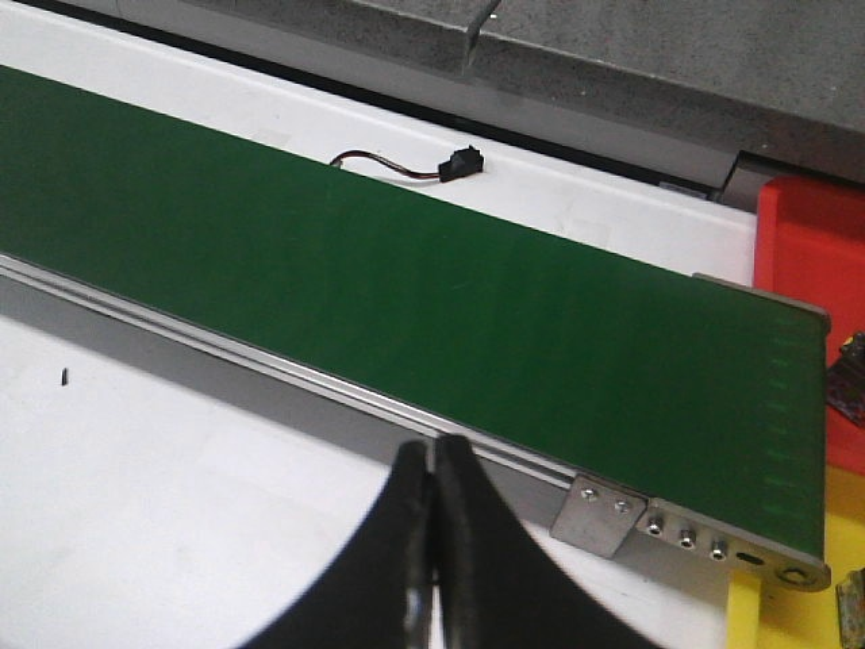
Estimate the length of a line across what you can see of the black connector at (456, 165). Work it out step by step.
Actual size ~ 4.0 cm
Edge pixels: (438, 171), (481, 157)
Apparent size = sqrt((481 - 438)**2 + (171 - 157)**2) = 45 px
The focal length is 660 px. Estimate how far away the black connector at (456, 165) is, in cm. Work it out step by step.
Distance = focal length * actual size / apparent size = 660 * 4.0 / 45 = 58.7 cm
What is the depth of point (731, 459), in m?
0.32
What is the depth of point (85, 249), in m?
0.38
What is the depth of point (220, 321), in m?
0.35
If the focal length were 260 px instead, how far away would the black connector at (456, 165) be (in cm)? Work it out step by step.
Distance = focal length * actual size / apparent size = 260 * 4.0 / 45 = 23.1 cm
